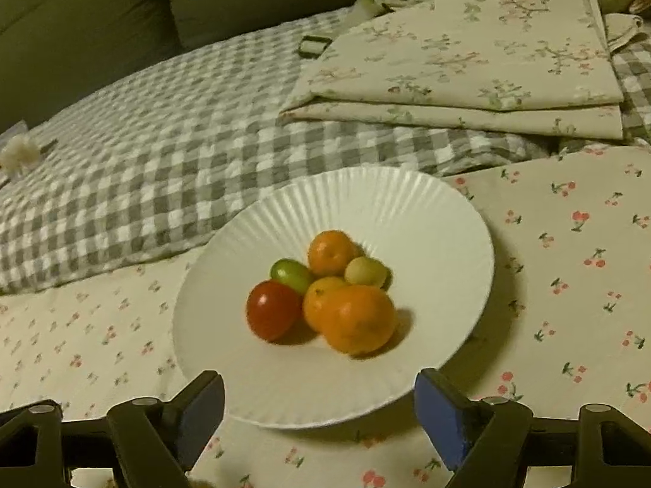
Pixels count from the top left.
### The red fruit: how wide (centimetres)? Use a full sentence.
The real-world width of the red fruit is close to 3.4 cm.

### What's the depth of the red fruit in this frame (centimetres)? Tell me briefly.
The depth at the red fruit is 29.2 cm.

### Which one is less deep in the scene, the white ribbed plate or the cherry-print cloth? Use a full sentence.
Of the white ribbed plate and the cherry-print cloth, the camera is closer to the cherry-print cloth.

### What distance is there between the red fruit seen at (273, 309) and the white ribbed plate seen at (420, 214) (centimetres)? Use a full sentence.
The distance from the red fruit to the white ribbed plate is 11.9 cm.

